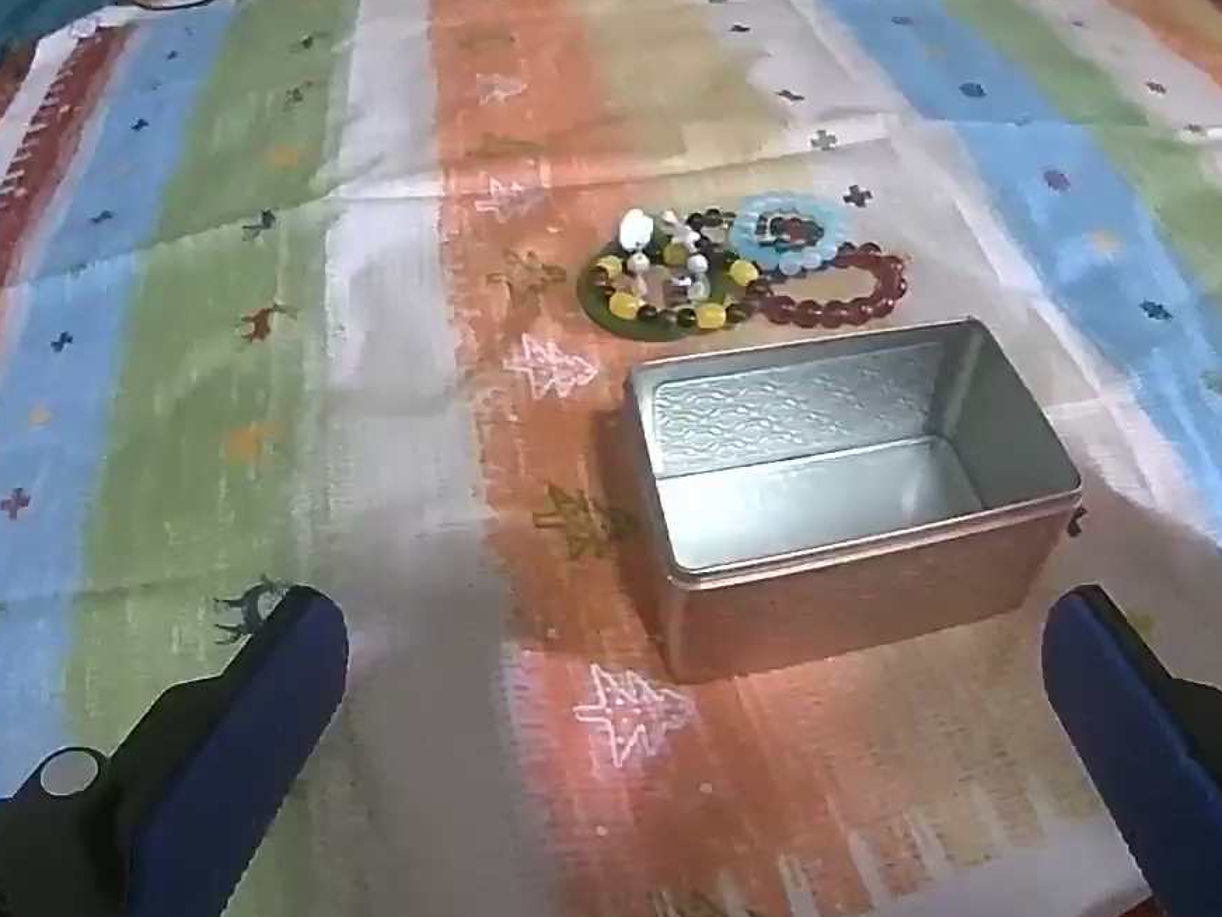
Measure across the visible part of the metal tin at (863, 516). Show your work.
Physical span ≈ 11.2 cm
Edge pixels: (833, 336), (884, 640)
Span in the image = √((884 - 833)² + (640 - 336)²) = 308 px
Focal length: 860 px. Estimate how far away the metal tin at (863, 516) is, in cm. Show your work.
Depth = focal length × physical span / span in the image = 860 × 11.2 / 308 = 31.3 cm
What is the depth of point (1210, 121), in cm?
59.5
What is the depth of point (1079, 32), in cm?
68.0
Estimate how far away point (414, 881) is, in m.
0.221
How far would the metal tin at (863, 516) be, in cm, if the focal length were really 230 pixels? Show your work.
Depth = focal length × physical span / span in the image = 230 × 11.2 / 308 = 8.4 cm
